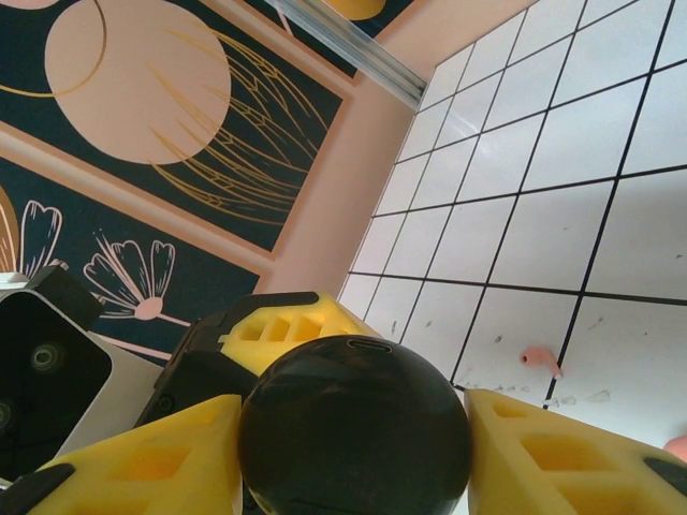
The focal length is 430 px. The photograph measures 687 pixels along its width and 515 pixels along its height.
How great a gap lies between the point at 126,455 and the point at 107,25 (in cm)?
72.4

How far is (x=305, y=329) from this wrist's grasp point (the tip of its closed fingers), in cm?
4.8

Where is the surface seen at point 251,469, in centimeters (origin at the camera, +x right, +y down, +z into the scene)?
(-1.7, 3.8, 7.8)

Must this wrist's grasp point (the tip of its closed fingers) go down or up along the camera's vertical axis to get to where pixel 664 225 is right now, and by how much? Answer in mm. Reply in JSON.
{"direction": "up", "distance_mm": 59}

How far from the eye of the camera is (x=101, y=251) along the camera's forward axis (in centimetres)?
61.0

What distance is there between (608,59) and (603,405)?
12.73 inches

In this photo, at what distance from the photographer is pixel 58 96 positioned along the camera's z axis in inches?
22.92

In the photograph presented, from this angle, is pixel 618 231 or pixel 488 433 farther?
pixel 618 231

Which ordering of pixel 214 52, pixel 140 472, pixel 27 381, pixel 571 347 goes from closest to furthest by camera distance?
pixel 140 472
pixel 27 381
pixel 571 347
pixel 214 52

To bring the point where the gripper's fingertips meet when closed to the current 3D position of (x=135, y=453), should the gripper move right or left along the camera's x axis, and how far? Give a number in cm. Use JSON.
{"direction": "left", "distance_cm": 3.7}

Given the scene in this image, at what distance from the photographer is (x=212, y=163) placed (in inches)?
26.55

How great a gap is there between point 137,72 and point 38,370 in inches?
25.11

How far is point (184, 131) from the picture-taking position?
657mm

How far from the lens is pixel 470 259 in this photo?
0.45 metres

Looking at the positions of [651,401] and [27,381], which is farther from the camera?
[651,401]

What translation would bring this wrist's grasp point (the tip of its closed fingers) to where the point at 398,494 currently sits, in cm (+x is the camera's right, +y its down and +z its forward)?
(0.8, 0.6, -2.0)

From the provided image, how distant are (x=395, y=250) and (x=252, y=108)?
344 millimetres

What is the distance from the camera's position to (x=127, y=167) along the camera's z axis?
623 millimetres

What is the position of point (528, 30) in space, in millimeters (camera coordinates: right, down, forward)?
(238, -297, 539)

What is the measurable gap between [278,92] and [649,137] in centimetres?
55.8

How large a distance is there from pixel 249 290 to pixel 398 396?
2.121ft

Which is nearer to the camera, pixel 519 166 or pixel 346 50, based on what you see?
pixel 519 166

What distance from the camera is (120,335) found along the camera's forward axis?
62.3cm

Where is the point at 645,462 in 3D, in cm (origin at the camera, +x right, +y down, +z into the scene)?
(4.4, 2.9, 6.1)

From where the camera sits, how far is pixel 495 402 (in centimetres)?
8.2

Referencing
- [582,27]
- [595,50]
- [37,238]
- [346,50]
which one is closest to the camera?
[595,50]

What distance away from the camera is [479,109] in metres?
0.56
